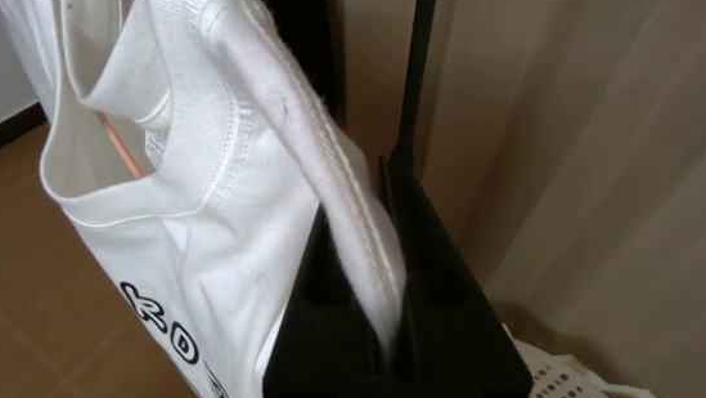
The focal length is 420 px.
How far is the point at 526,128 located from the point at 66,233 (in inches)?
58.99

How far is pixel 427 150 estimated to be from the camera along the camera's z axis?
861 millimetres

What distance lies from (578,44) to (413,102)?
286 millimetres

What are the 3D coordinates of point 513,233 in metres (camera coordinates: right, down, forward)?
(0.351, 0.076, 0.915)

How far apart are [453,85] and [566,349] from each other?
806mm

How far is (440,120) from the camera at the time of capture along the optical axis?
799 millimetres

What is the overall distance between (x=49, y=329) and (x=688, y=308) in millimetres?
1608

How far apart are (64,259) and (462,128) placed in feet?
4.42

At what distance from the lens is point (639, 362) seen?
0.99 metres

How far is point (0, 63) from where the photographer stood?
147.5 centimetres

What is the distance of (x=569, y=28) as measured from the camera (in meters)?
0.57

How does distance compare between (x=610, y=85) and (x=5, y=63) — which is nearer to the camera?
(x=610, y=85)

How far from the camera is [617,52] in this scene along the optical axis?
55.9cm

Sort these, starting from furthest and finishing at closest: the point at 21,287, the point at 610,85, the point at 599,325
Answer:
the point at 21,287 → the point at 599,325 → the point at 610,85

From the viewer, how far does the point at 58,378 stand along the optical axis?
43.96 inches

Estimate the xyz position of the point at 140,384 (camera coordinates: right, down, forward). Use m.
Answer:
(-0.583, 0.510, 1.119)

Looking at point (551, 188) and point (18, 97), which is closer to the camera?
point (551, 188)

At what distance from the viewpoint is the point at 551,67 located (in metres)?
0.63

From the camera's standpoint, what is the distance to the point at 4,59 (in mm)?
1475

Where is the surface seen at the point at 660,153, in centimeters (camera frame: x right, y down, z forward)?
(45.8, -6.7, 62.5)

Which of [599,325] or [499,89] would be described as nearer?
[499,89]

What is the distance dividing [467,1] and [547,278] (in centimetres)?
65.7

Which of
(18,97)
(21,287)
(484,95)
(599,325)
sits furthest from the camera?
(18,97)
